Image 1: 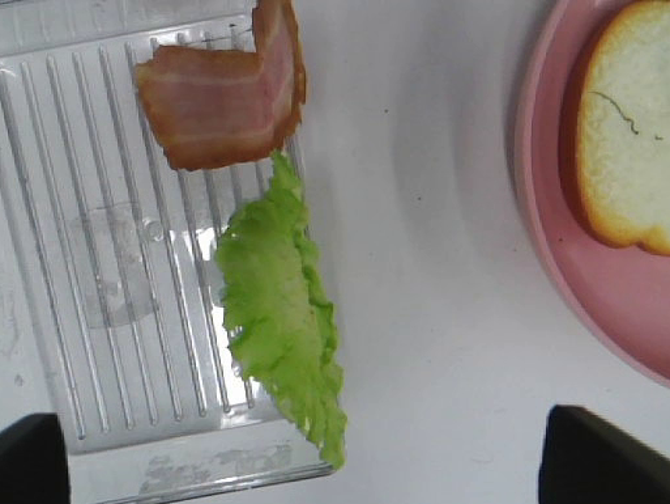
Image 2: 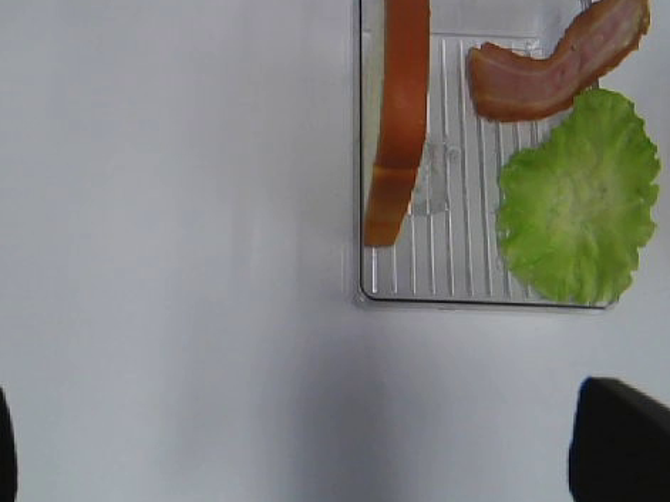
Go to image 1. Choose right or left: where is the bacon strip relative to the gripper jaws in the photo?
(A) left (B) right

A

